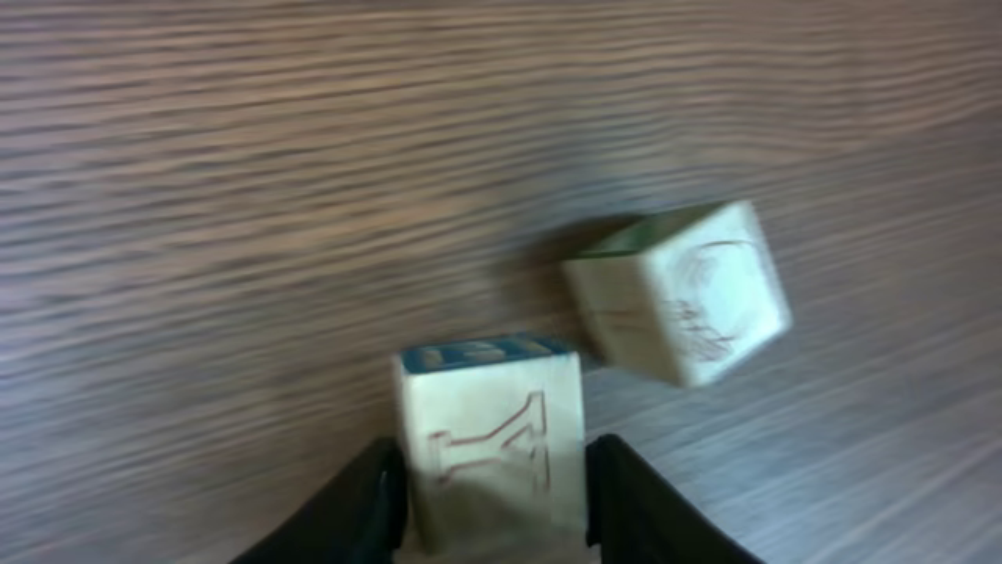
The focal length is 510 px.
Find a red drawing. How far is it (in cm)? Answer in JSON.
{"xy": [512, 445], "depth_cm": 8.5}
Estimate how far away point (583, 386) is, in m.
0.124
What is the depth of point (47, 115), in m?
0.086
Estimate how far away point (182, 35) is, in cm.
9.3
